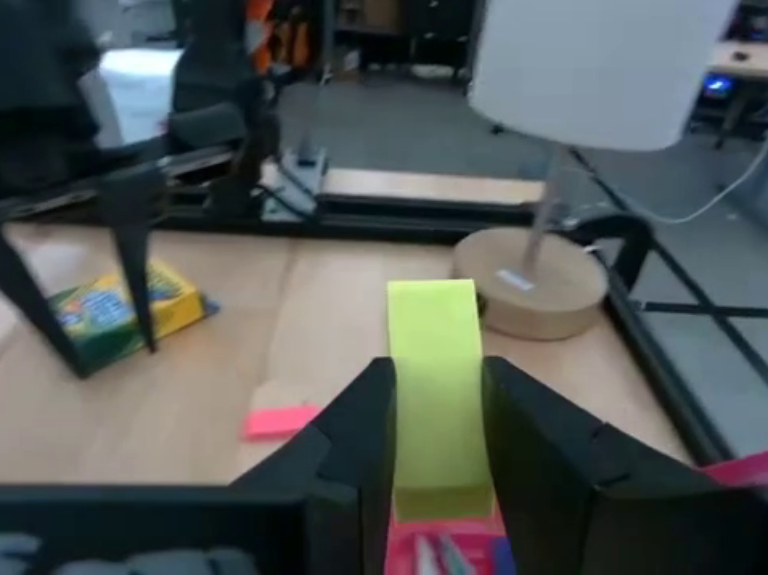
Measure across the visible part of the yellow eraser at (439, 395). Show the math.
Actual size ~ 4.7 cm
Endpoints: (435, 281), (444, 517)
Size in the image = sqrt((444 - 435)**2 + (517 - 281)**2) = 236 px
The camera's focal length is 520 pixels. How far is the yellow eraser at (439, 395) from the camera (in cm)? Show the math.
Distance = focal length * actual size / size in the image = 520 * 4.7 / 236 = 10.4 cm
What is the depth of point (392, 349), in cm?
10.7
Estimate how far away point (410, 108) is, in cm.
379.1
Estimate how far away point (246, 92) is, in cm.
45.8
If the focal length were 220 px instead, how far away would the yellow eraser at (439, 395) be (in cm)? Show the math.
Distance = focal length * actual size / size in the image = 220 * 4.7 / 236 = 4.4 cm
